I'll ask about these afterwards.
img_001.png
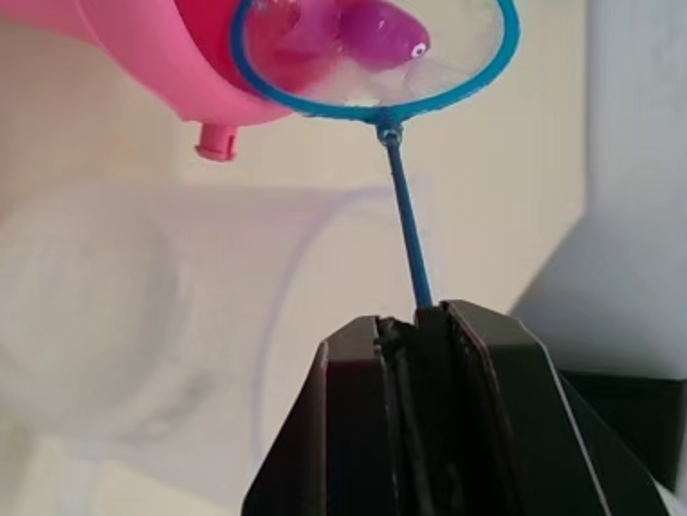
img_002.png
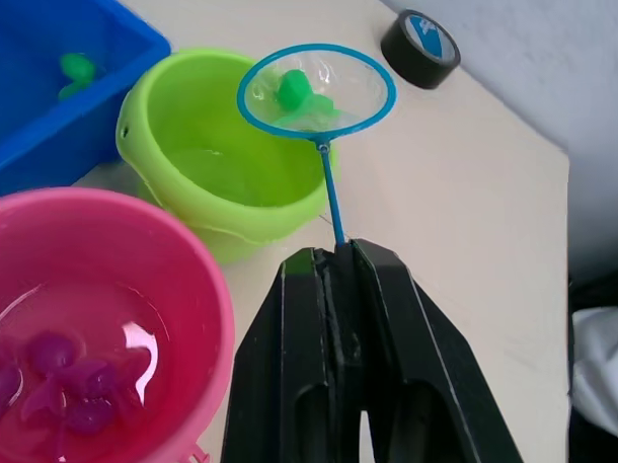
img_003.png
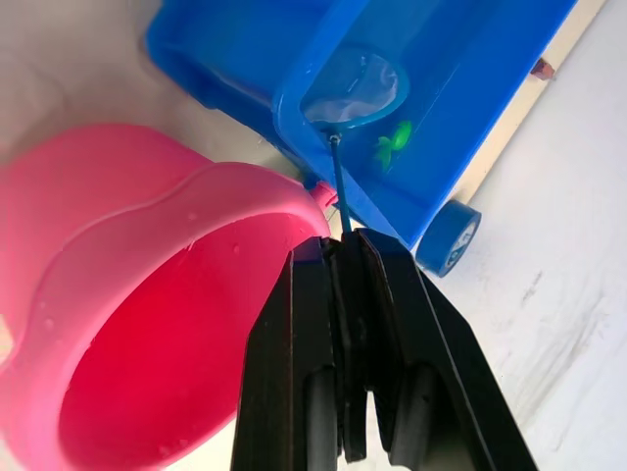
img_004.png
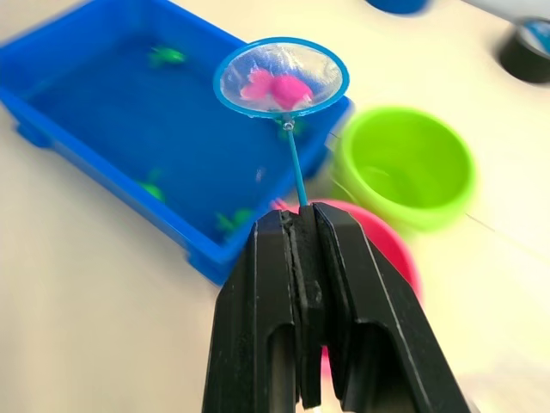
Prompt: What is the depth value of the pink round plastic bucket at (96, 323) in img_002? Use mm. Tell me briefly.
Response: 201 millimetres from the camera.

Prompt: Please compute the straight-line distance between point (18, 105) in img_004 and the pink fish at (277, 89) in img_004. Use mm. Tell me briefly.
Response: Looks like 258 millimetres.

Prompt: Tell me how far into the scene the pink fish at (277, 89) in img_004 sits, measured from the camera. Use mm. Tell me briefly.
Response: Estimated at 196 millimetres.

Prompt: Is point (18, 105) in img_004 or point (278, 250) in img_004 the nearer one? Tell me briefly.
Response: point (278, 250) in img_004

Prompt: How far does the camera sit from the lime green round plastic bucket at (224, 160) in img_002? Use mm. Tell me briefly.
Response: Roughly 280 millimetres.

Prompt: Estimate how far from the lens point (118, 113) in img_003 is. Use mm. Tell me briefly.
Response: 148 millimetres.

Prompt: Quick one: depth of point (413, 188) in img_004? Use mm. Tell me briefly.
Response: About 341 millimetres from the camera.

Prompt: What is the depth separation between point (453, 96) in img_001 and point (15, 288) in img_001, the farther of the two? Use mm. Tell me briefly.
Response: Point (15, 288) in img_001 is 34 millimetres farther back.

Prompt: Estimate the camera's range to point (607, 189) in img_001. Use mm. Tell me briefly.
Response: Maybe 805 millimetres.

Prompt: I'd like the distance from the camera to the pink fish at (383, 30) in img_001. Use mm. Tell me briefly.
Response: Roughly 179 millimetres from the viewpoint.

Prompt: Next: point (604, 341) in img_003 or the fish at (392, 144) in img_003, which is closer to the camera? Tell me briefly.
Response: Should be the fish at (392, 144) in img_003.

